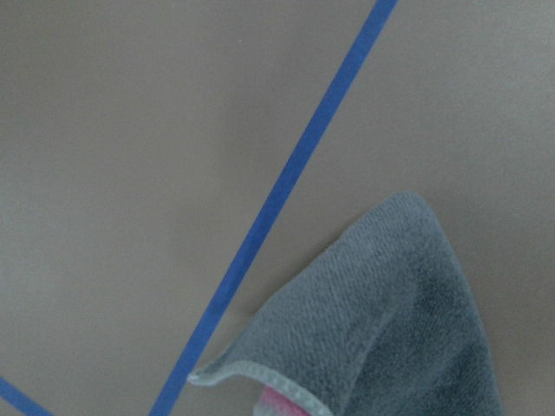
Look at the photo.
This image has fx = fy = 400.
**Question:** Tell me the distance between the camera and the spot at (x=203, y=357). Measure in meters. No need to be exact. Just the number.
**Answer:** 0.22

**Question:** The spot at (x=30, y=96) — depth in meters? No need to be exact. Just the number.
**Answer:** 0.25

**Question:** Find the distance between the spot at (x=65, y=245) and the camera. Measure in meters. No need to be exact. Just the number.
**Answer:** 0.24

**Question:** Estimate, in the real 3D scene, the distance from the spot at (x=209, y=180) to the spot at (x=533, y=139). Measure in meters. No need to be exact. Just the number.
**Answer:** 0.17

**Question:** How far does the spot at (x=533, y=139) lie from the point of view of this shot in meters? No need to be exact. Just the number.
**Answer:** 0.20

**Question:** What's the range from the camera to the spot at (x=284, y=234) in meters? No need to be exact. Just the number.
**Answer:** 0.22

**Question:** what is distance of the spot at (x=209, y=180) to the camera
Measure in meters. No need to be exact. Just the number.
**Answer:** 0.23

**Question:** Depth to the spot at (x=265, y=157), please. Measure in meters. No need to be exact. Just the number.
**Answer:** 0.22

